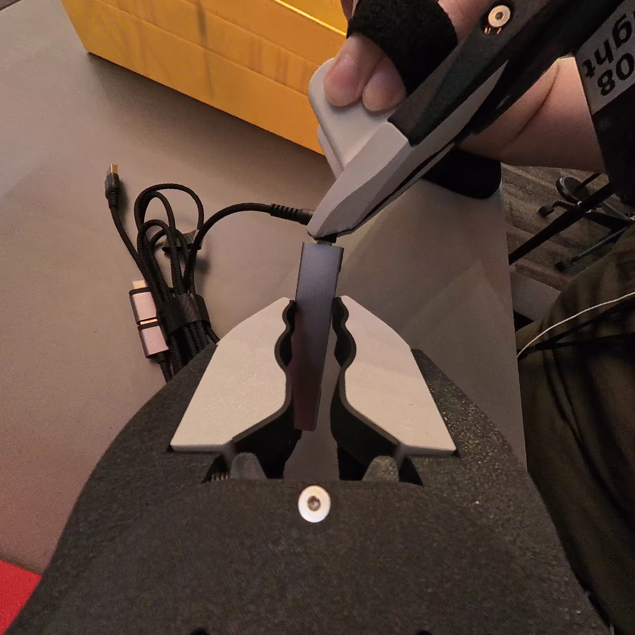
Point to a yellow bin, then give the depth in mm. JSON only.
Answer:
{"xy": [213, 55], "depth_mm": 235}

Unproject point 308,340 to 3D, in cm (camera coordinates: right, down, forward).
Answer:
(-0.5, 1.3, 14.7)

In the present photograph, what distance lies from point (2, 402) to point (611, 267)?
1.660 ft

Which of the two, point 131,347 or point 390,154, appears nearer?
point 390,154

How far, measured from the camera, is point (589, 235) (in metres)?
1.632

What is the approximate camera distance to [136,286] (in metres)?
0.189

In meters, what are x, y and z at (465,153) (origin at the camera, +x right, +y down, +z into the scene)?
(0.185, -0.205, 0.333)

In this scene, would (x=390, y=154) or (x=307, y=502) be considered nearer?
(x=307, y=502)

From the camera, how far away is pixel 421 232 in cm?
28.7

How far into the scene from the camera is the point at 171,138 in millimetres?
253

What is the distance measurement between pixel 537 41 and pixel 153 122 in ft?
0.979

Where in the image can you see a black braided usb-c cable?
(247, 207)

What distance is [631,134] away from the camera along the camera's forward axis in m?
0.118

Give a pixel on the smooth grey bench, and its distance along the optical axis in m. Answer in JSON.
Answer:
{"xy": [69, 240], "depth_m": 0.193}

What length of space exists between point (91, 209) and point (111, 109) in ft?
0.389

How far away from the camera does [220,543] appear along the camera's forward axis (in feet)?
0.145

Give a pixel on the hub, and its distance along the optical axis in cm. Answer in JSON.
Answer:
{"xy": [315, 309], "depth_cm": 14.2}

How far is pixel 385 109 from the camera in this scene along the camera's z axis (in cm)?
10.9

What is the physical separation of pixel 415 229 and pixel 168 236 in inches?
9.28

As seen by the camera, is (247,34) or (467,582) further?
(247,34)

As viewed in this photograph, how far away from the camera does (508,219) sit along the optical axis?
152.1 cm
